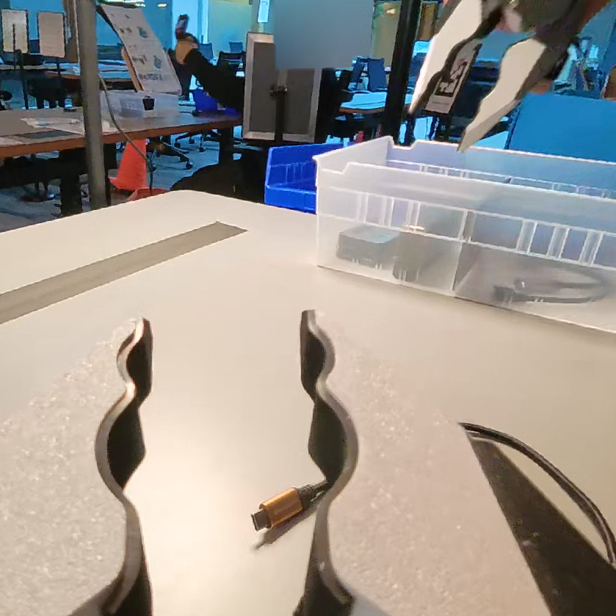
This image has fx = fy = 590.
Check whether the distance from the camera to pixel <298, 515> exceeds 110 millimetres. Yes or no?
yes
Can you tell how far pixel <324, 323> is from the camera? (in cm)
Approximately 13.1 centimetres.
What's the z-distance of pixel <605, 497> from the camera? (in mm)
The camera is 308 millimetres from pixel <605, 497>.
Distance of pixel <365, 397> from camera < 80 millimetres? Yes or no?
no
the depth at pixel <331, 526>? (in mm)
Looks like 77 millimetres.
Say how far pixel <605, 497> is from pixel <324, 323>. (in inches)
It comes to 9.7 inches.
